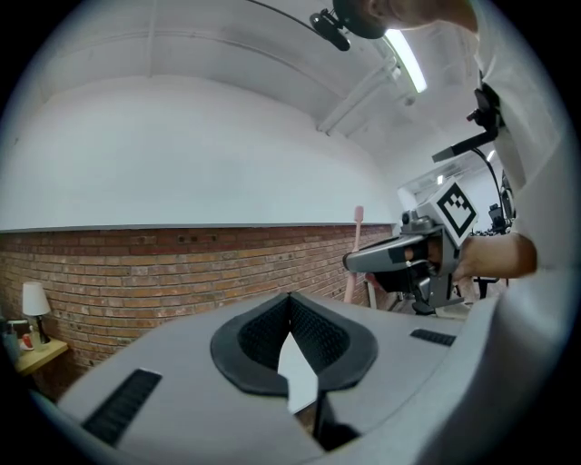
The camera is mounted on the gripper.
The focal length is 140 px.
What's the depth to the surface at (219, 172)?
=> 75.8 cm.
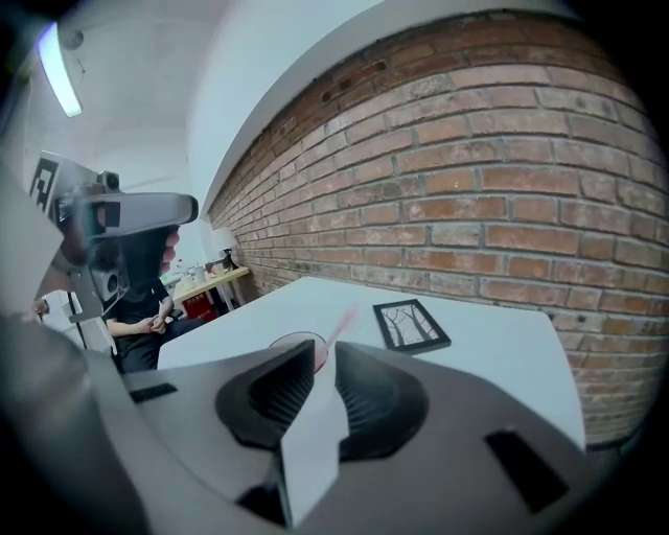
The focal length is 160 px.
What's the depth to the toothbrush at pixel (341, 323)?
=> 34.7 cm.
